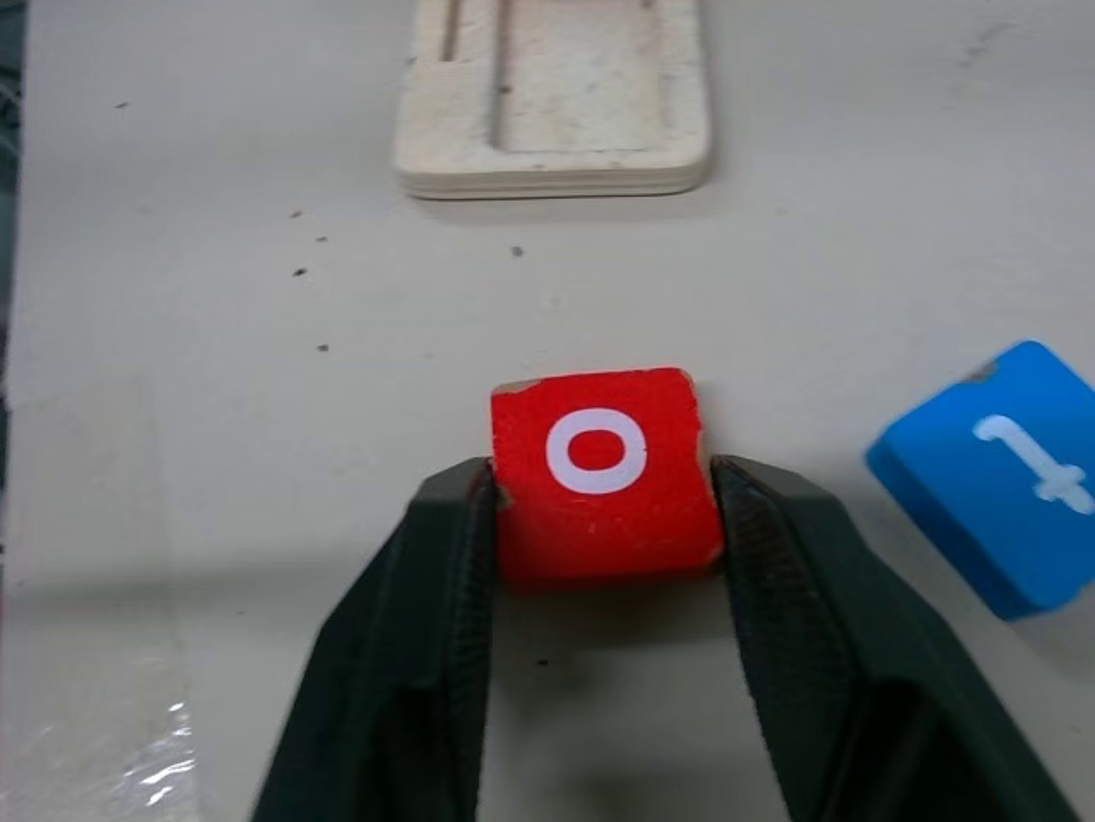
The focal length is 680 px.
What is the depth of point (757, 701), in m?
0.08
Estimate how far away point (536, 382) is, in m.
0.10
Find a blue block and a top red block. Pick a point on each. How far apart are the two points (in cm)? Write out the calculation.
Blue block: pixel (989, 463), depth: about 10.2 cm
Top red block: pixel (603, 471), depth: about 9.7 cm
Gap in the image plane: about 6.0 cm
Depth gap = 10.2 - 9.7 = 0.5 cm
Straight-line distance = sqrt(gap in the image plane^2 + depth gap^2) = sqrt(6.0^2 + 0.5^2) = 6.0 cm
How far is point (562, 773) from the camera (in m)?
0.09
